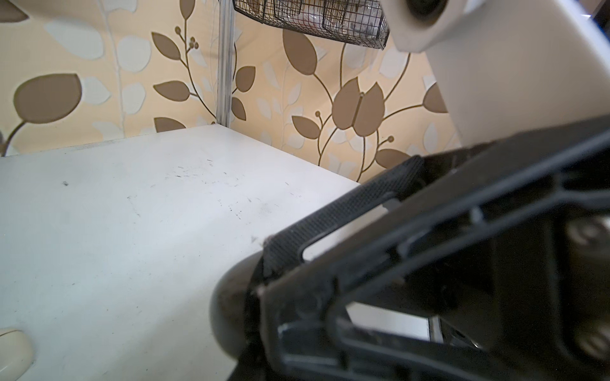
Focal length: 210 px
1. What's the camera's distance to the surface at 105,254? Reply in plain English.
Estimated at 10.2 inches.
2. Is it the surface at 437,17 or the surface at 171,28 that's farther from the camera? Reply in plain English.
the surface at 171,28
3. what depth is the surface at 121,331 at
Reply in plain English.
Maybe 7.8 inches.
